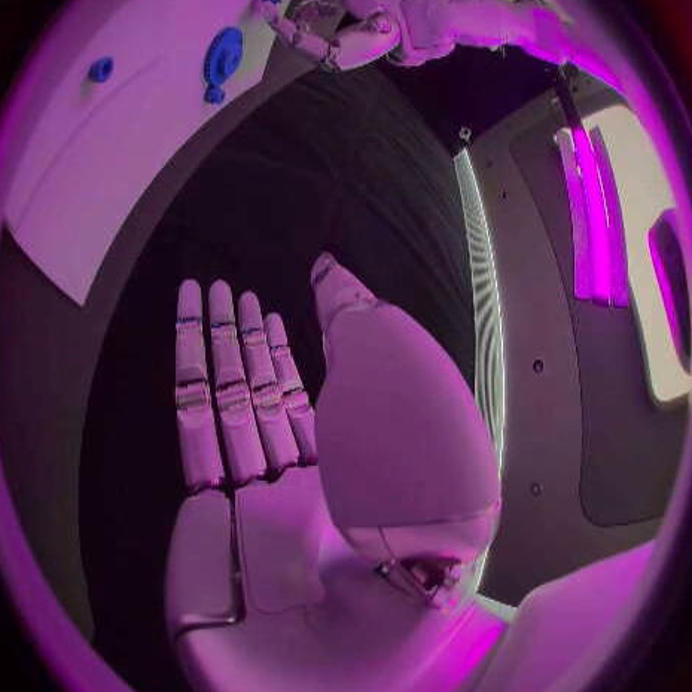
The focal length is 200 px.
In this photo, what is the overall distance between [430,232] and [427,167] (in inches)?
24.00

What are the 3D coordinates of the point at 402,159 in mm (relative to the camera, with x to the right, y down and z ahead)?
(388, -997, 1096)

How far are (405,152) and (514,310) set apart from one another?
1.31m

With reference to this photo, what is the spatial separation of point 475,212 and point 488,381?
1414 millimetres

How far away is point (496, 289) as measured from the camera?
4.863ft

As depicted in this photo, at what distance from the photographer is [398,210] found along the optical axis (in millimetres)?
984

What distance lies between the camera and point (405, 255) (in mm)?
985

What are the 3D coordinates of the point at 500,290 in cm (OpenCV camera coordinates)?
(137.8, -38.9, 145.4)

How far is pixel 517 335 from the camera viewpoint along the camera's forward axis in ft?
4.22

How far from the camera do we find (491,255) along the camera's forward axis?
5.054ft

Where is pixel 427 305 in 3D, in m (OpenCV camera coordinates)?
(0.471, -0.184, 1.089)

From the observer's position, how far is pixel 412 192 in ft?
3.66

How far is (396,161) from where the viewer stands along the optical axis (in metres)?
1.04

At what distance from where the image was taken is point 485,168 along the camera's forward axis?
155.1cm

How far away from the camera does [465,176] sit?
1.79 meters

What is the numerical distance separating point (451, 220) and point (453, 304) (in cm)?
66.7
